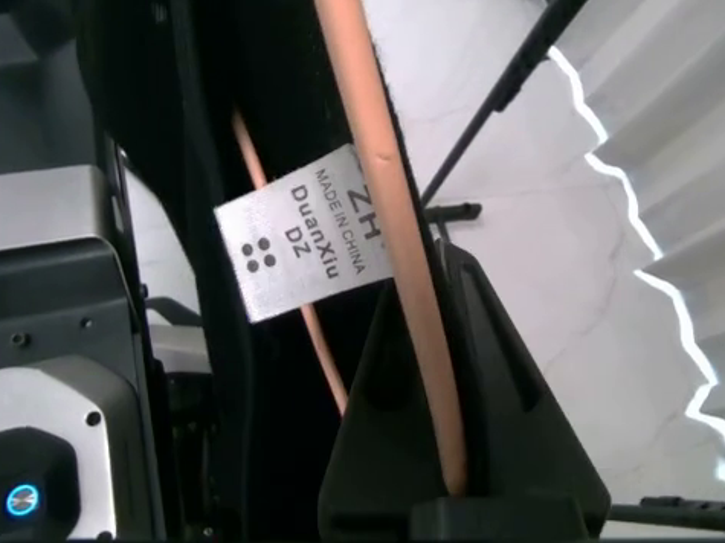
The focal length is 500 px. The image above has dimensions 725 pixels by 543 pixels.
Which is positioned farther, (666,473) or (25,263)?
(666,473)

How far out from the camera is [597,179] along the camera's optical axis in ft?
4.965

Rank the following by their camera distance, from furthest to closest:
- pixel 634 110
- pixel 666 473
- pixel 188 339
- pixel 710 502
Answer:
pixel 634 110 > pixel 666 473 > pixel 188 339 > pixel 710 502

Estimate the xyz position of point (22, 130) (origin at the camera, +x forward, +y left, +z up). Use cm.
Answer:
(31.8, 21.2, 8.8)

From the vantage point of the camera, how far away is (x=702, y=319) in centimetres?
131.2

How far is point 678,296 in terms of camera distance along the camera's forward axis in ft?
4.485

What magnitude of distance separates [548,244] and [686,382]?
0.528m

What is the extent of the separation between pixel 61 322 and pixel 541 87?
5.400 feet

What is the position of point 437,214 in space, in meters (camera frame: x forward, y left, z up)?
(1.294, -0.198, 0.151)

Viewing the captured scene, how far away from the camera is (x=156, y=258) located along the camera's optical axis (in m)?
1.112

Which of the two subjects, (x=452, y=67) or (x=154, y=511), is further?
(x=452, y=67)

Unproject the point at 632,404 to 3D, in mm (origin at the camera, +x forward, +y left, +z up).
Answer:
(1246, -704, -348)

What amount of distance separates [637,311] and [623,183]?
421mm

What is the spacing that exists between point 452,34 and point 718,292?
1.111m

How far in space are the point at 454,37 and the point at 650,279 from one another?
979 mm

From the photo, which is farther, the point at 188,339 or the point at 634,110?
the point at 634,110

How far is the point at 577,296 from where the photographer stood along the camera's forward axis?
1335mm

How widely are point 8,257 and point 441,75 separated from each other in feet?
4.731

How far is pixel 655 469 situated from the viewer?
3.913 ft

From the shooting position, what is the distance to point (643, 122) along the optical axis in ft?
4.537

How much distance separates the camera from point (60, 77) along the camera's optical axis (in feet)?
1.099

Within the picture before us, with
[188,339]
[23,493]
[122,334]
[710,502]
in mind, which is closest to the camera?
[23,493]

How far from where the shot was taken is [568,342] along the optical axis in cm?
127.4
